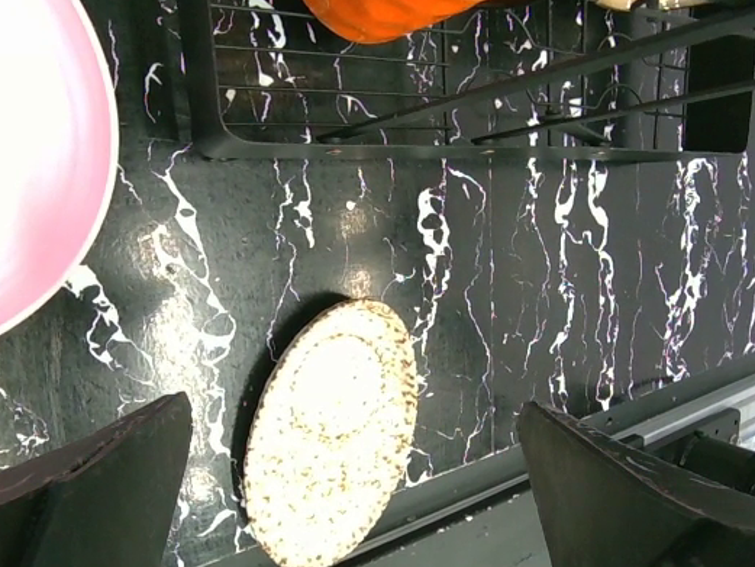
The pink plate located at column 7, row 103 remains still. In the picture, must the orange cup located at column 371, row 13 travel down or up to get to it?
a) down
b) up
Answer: a
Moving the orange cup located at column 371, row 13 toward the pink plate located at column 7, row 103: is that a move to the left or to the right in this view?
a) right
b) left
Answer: b
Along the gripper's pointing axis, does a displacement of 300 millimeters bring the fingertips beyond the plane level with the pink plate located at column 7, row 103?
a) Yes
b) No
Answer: a
